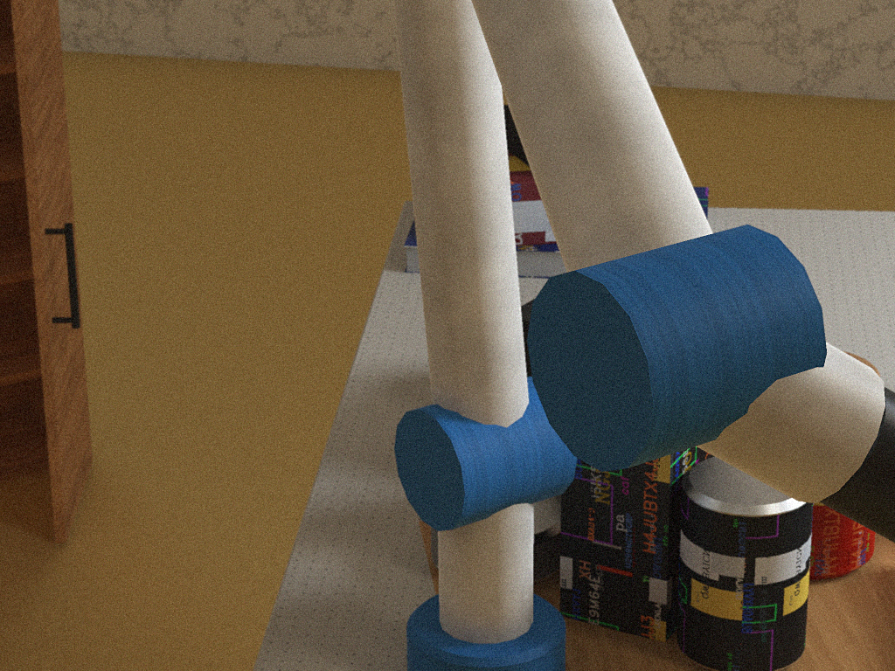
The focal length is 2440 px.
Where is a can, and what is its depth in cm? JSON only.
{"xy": [741, 571], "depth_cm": 135.7}
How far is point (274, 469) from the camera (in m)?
3.453
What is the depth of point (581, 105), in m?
0.895
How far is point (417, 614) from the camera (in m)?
1.388
